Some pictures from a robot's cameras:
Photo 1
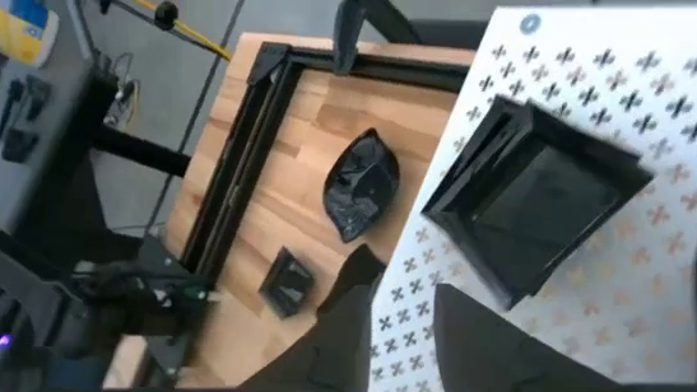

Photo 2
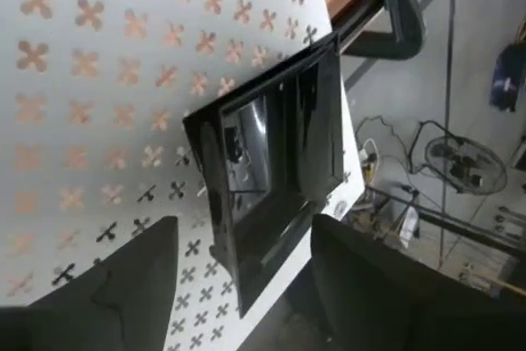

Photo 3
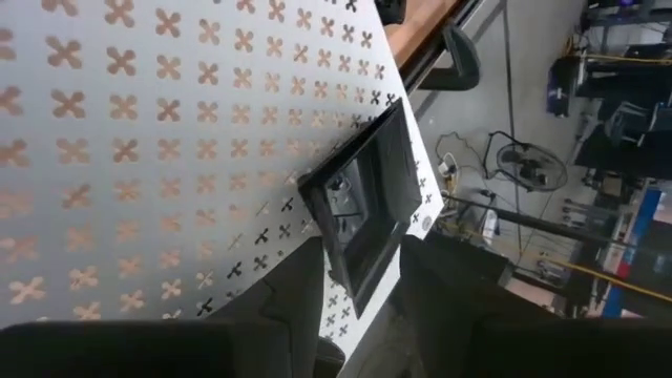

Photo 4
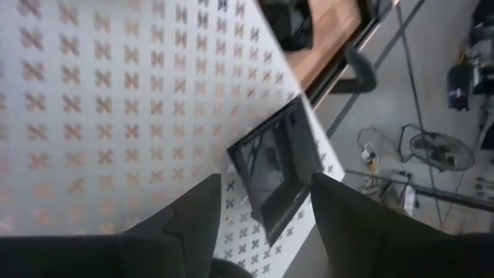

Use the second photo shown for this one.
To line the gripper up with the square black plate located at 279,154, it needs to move 0.012 m to the right.
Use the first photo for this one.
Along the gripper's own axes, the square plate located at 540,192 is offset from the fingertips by 0.058 m to the right, 0.014 m up and 0.060 m forward.
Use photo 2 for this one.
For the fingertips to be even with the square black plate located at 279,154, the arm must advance 0.024 m.
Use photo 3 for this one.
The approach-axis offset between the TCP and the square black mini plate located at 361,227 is 0.046 m.
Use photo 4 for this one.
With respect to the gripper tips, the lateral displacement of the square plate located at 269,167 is 0.003 m to the right.
